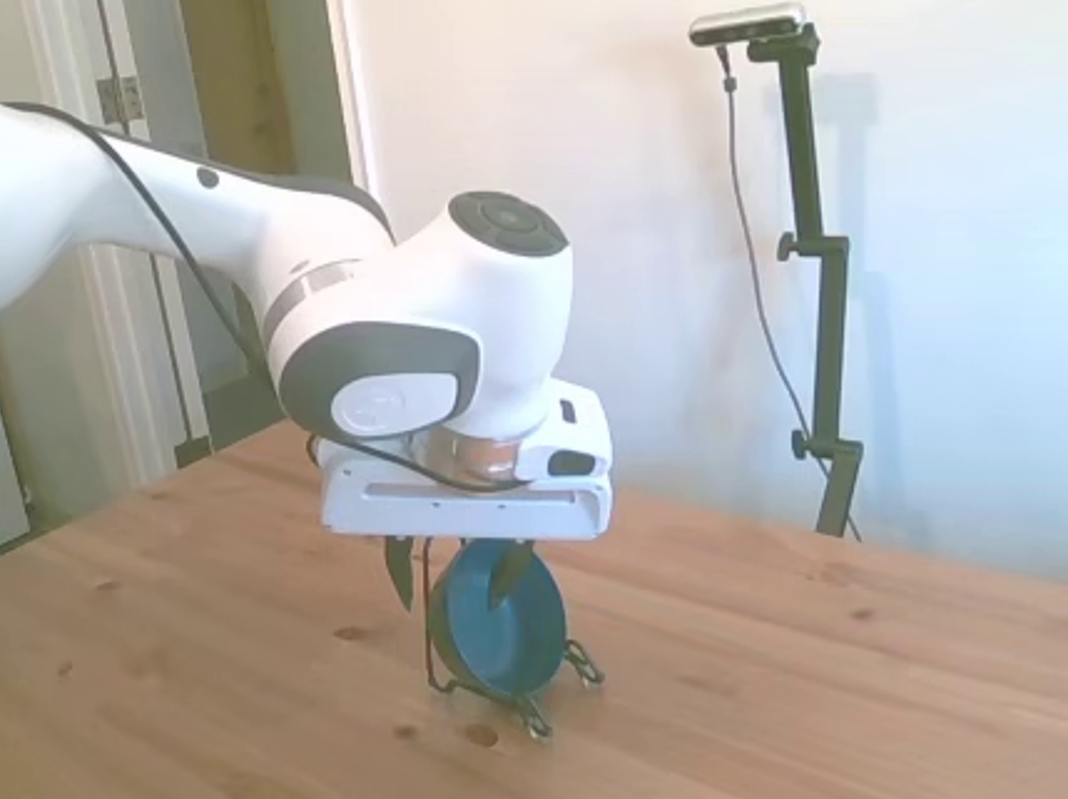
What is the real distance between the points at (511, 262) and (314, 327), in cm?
10.9
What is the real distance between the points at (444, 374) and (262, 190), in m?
0.165
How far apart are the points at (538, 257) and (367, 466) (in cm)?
19.6
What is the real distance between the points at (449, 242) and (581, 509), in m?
0.238
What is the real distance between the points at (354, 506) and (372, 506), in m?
0.012
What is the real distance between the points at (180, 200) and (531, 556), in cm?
35.2
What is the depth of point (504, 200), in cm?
55.4
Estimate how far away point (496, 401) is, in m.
0.572
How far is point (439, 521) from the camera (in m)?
0.665
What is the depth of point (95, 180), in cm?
49.7
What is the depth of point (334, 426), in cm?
52.7
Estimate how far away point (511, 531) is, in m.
0.673
